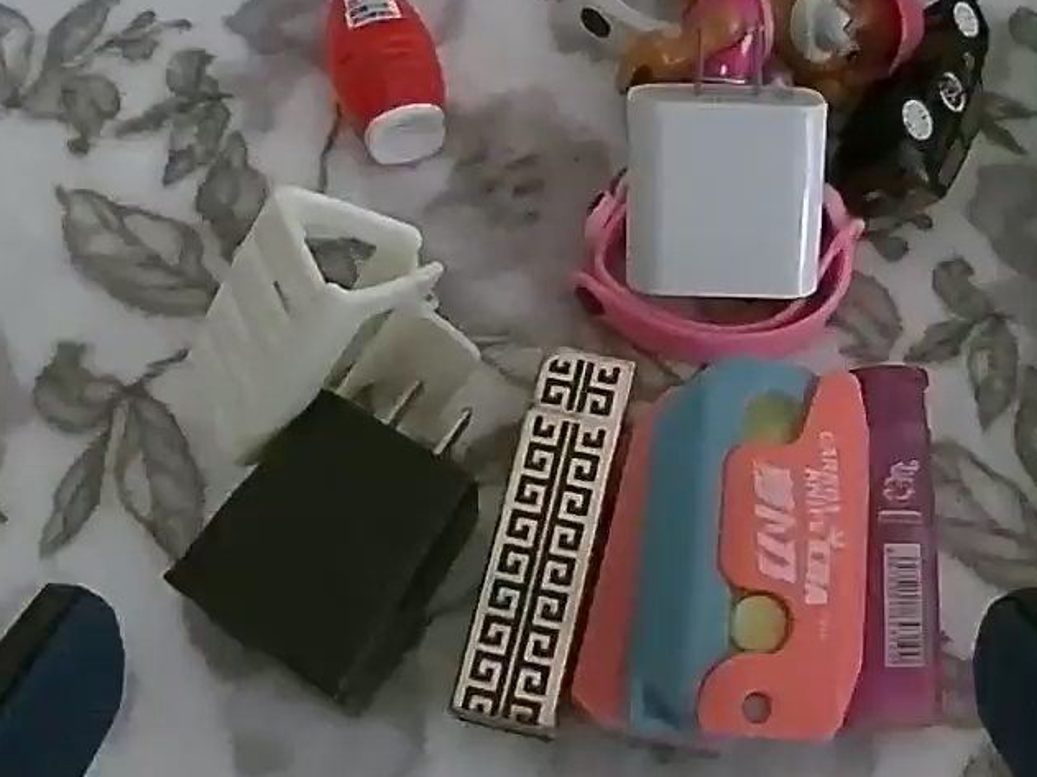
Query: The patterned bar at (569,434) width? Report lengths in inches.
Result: About 0.8 inches
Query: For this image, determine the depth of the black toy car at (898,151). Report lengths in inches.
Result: About 8.7 inches
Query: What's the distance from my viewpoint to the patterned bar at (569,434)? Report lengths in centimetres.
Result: About 20.2 centimetres
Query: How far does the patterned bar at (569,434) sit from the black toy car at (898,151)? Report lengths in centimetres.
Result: About 9.9 centimetres
